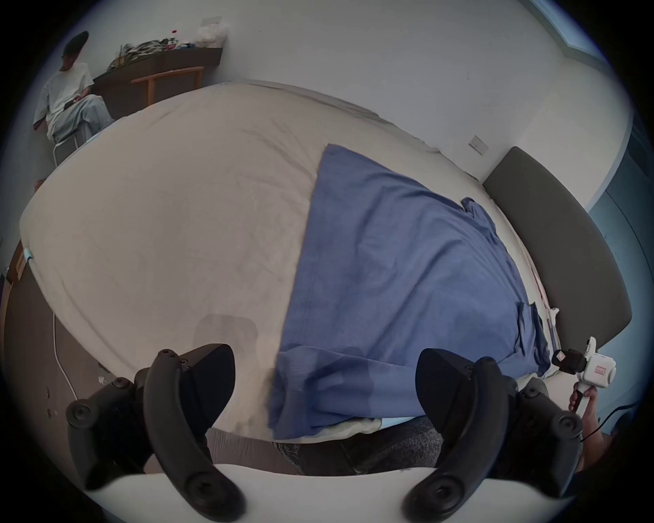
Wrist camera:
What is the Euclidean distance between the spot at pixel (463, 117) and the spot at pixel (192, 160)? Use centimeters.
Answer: 160.3 cm
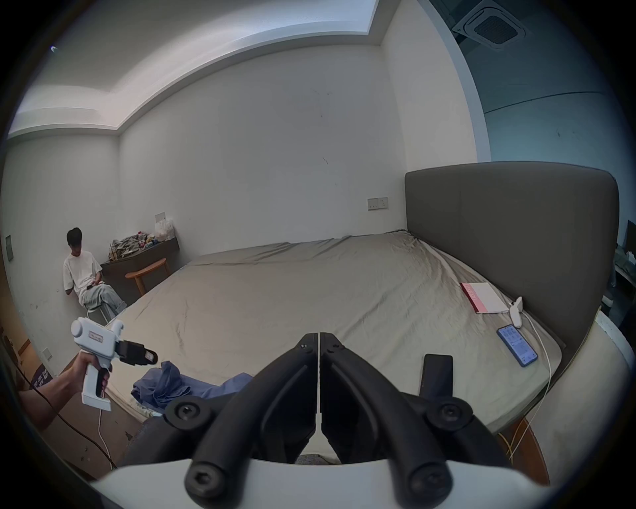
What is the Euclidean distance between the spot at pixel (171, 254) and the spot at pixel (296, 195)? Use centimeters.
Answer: 155.9 cm
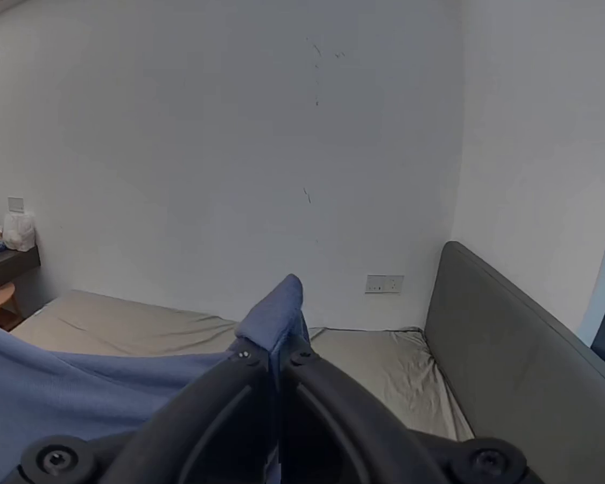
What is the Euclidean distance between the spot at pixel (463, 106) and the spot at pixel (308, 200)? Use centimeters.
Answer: 82.3 cm
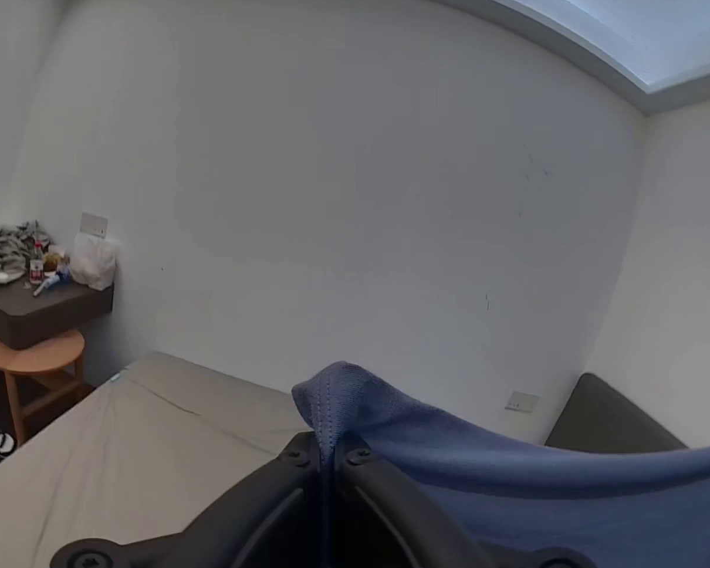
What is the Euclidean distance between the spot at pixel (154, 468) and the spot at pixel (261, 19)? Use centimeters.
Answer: 173.5 cm
